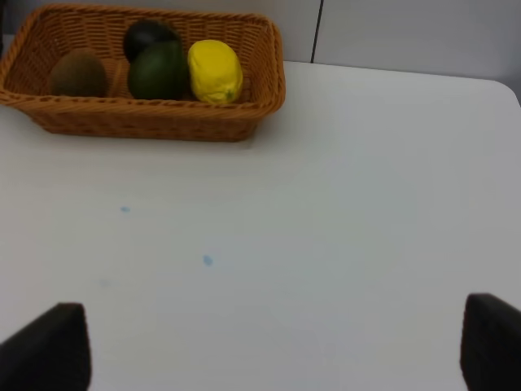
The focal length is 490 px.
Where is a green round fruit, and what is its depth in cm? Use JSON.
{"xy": [158, 73], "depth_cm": 52.4}
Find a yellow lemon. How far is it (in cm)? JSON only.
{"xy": [216, 71], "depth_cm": 53.9}
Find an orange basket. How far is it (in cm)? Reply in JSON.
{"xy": [57, 28], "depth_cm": 61.3}
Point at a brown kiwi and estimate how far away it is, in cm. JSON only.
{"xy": [78, 75], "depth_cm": 52.9}
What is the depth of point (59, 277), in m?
0.430
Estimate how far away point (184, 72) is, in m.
0.545
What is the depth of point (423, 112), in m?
0.634
